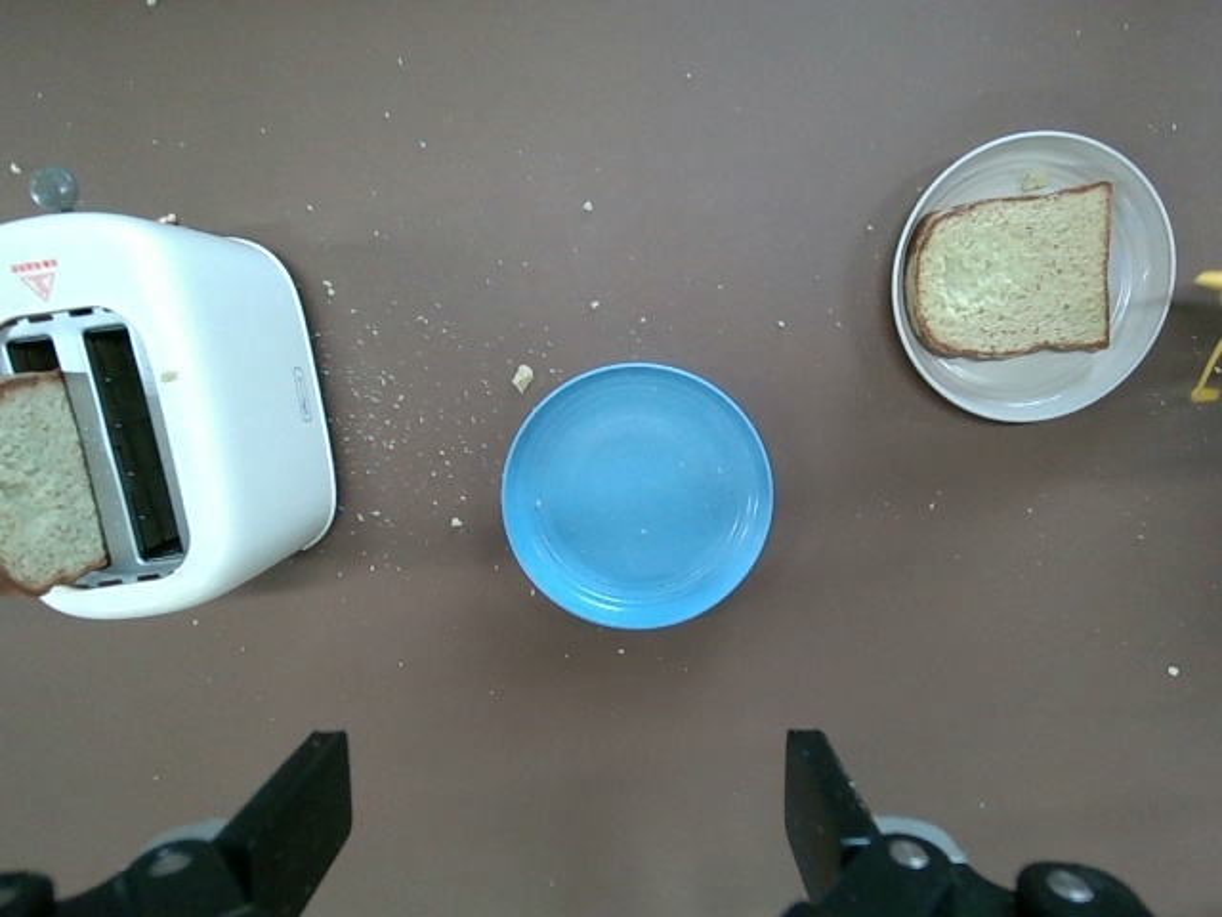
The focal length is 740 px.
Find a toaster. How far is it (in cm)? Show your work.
Position in the image: (172, 325)
Opposite edges: (130, 217), (201, 602)
Size in pixels = √((201 − 130)² + (602 − 217)²) = 391 px
True size ≈ 21.0 cm
Depth = focal length × true size ÷ size in pixels = 740 × 21.0 ÷ 391 = 39.7 cm
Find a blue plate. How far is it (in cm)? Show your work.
Position in the image: (638, 476)
Opposite edges: (503, 495), (772, 495)
Size in pixels = 772 − 503 = 269 px
True size ≈ 19.7 cm
Depth = focal length × true size ÷ size in pixels = 740 × 19.7 ÷ 269 = 54.2 cm
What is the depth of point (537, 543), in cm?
55.7
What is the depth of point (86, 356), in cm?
39.2
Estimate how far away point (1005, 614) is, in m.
0.58
